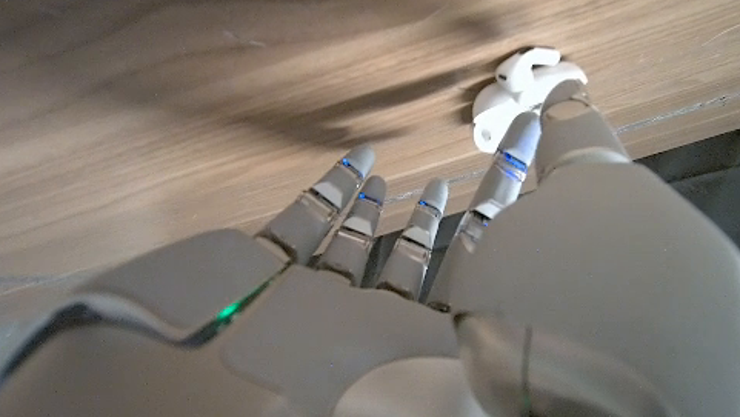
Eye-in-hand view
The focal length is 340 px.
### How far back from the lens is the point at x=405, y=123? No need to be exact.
It's 200 mm away.

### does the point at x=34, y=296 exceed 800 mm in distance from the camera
No.

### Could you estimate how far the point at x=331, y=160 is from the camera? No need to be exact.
I'd say 229 mm.

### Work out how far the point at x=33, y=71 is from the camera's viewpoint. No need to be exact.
The depth is 113 mm.

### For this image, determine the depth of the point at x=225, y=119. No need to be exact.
That's 158 mm.

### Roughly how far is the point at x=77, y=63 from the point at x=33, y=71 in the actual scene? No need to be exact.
About 12 mm.

